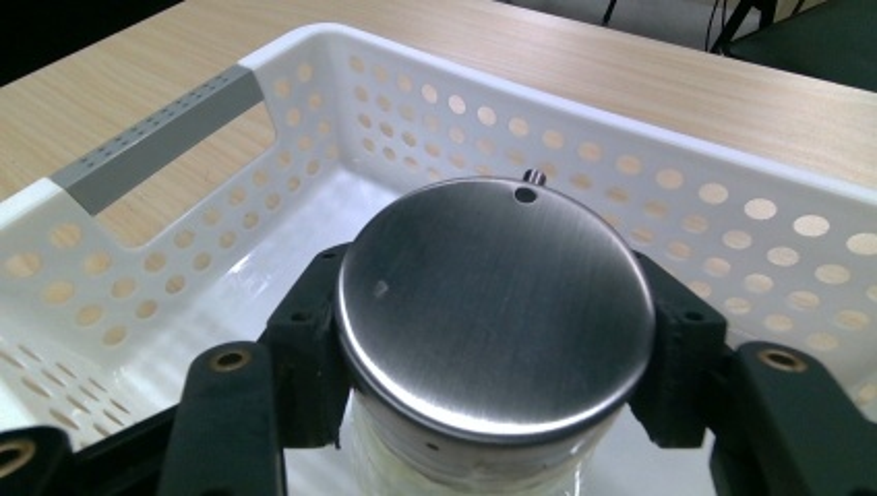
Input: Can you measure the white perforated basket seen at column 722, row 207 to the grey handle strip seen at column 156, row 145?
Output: Around 19.8 centimetres, point to point.
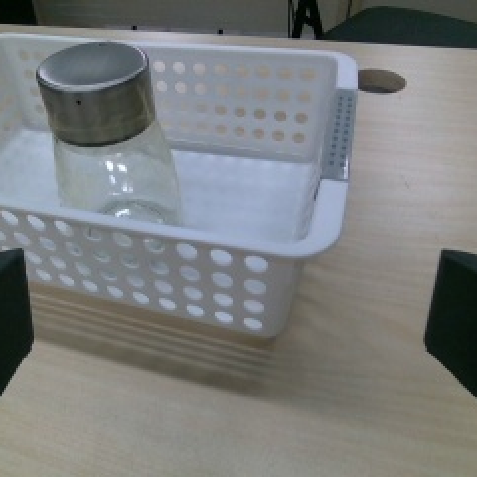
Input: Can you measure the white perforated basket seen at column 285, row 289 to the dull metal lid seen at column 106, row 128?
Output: Around 10.2 centimetres, point to point.
